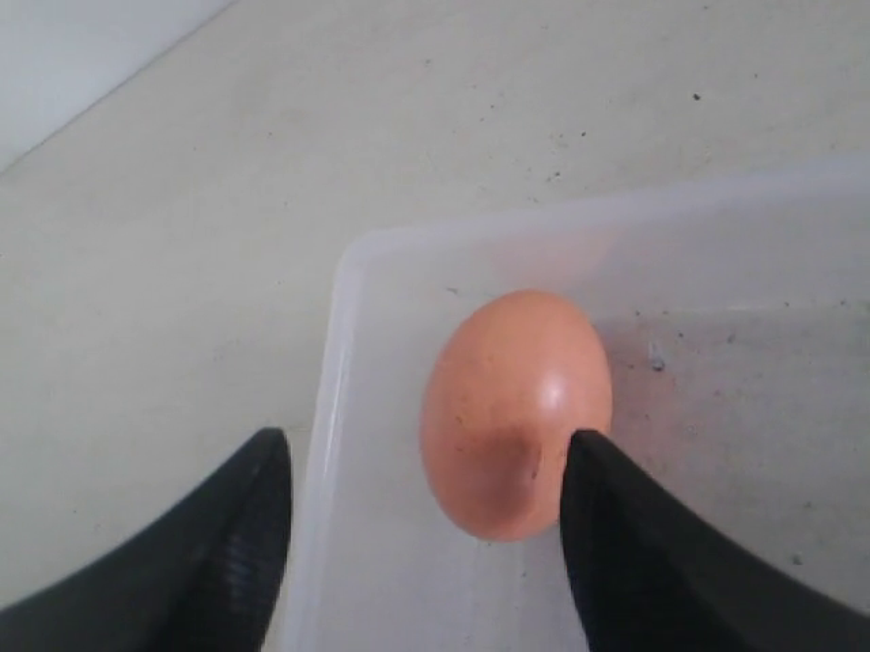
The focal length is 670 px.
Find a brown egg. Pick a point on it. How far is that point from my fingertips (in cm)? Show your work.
Where the fingertips would meet: at (430, 476), depth ≈ 12.0 cm
Brown egg: at (521, 374), depth ≈ 13.7 cm
Ahead = object depth − fingertip depth = 13.7 − 12.0 = 1.7 cm
Right of the fingertips ≈ 1.9 cm
Down from the fingertips ≈ -1.6 cm
Distance = √(ahead² + right² + down²) = √(1.7² + 1.9² + (-1.6)²) = 3.0 cm
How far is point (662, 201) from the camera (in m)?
0.176
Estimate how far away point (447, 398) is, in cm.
14.8
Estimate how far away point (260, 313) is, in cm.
28.1
